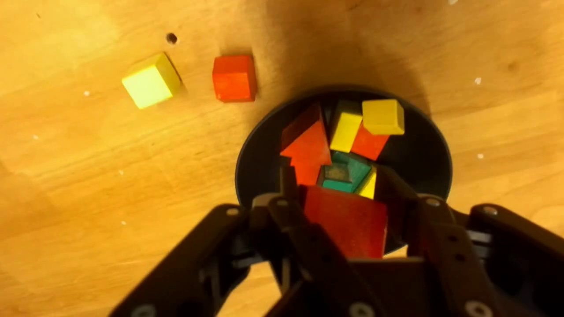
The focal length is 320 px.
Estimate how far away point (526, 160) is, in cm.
30.9
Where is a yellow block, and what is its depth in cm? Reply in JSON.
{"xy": [151, 82], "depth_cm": 26.2}
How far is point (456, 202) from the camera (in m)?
0.34
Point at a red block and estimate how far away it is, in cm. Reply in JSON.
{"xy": [234, 67], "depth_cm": 25.2}
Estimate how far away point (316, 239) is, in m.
0.10
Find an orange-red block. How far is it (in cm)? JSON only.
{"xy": [351, 216], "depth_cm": 15.0}
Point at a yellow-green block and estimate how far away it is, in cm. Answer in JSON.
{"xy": [347, 116], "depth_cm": 26.0}
